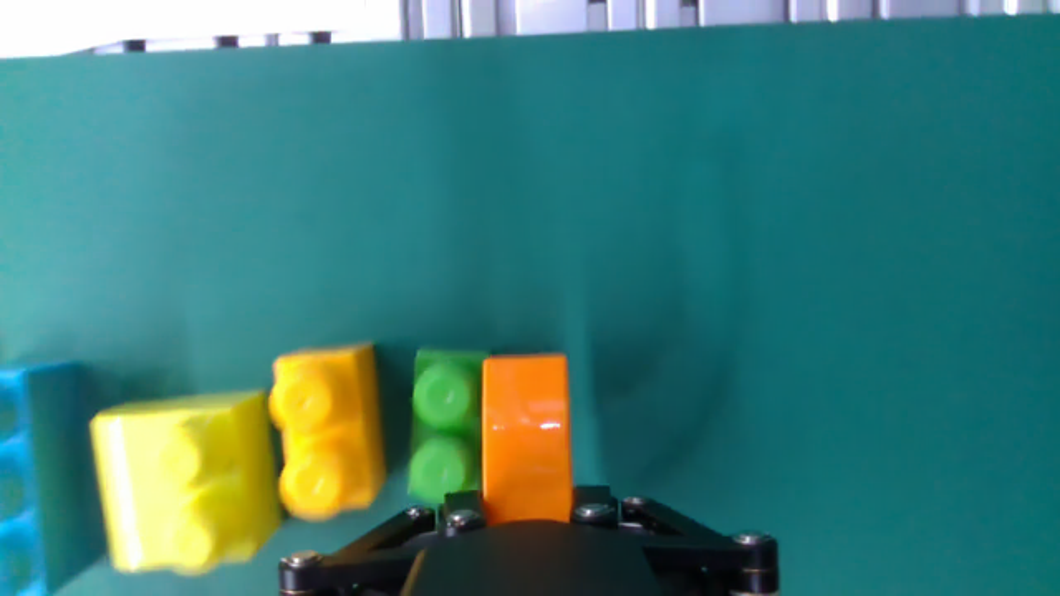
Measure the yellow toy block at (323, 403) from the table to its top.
about 2.2 inches

